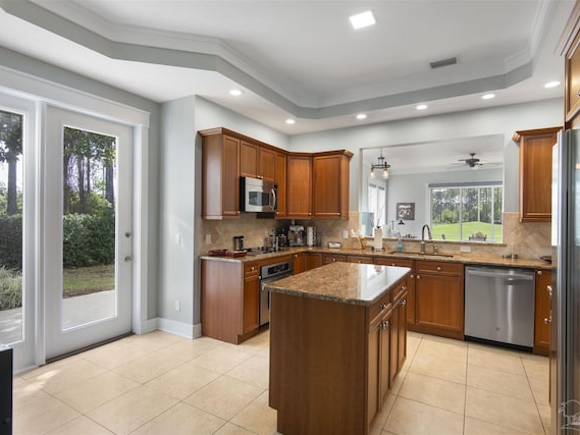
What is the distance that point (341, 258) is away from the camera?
14.8 ft

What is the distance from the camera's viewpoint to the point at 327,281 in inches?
90.6

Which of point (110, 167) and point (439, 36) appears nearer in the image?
point (439, 36)

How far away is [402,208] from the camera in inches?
346

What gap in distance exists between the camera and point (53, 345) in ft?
10.1

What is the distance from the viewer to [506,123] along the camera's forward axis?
4.01m

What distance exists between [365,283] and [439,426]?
43.1 inches

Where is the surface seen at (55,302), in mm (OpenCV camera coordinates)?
(-2338, 844, 3111)

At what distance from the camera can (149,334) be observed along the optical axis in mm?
3804

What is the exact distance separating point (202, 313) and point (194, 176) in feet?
5.43

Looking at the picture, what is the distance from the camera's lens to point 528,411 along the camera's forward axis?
2358 millimetres

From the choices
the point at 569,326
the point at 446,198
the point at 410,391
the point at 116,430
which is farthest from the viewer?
the point at 446,198

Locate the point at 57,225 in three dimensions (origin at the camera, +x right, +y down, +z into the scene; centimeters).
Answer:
(-232, 8, 311)

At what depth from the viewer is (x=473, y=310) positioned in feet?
11.9

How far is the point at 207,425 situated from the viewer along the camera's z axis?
2157mm

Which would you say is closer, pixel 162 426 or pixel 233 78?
pixel 162 426

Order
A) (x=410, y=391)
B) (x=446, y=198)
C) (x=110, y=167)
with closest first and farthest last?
(x=410, y=391)
(x=110, y=167)
(x=446, y=198)

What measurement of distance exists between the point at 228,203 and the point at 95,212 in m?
1.47

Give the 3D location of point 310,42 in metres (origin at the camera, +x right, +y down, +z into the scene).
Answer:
(0.21, -1.78, 3.16)

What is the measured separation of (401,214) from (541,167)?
208 inches

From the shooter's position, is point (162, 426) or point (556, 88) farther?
point (556, 88)

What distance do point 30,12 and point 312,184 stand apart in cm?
375

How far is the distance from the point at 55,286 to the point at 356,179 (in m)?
4.14
